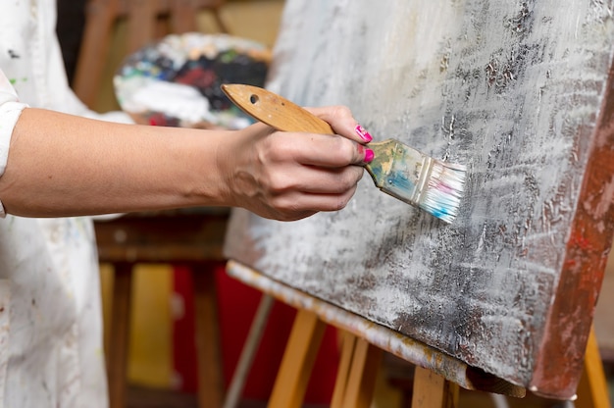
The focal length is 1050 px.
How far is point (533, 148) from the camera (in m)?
0.730
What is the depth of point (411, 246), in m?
0.833
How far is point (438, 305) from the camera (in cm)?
78.3
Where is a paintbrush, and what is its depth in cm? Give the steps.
Location: (384, 165)
Edges: (224, 84), (459, 198)
Span in the image = √((459 - 224)² + (198 - 84)²) = 261 px
Physical span ≈ 19.4 cm
Depth = focal length × physical span / span in the image = 1050 × 19.4 / 261 = 78.0 cm
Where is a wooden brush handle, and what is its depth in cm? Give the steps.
Location: (275, 110)
Edges: (222, 87), (333, 133)
Span in the image = √((333 - 222)² + (133 - 87)²) = 120 px
Physical span ≈ 8.6 cm
Depth = focal length × physical span / span in the image = 1050 × 8.6 / 120 = 75.2 cm
